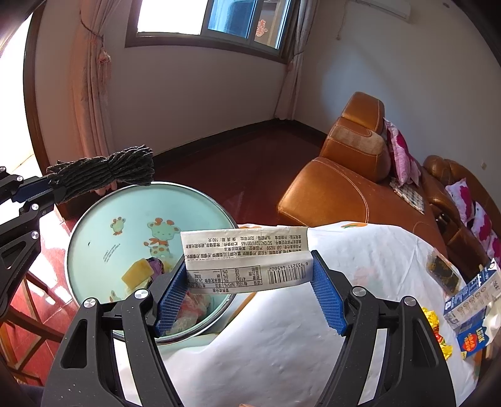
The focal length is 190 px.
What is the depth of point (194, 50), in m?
0.919
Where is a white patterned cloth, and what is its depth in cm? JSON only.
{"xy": [282, 344], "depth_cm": 12.6}
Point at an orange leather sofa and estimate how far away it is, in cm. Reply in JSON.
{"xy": [351, 182], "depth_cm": 83.4}
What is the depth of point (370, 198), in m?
0.775
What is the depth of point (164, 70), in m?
0.863
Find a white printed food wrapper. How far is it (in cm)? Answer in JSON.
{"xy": [247, 260], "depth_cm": 9.9}
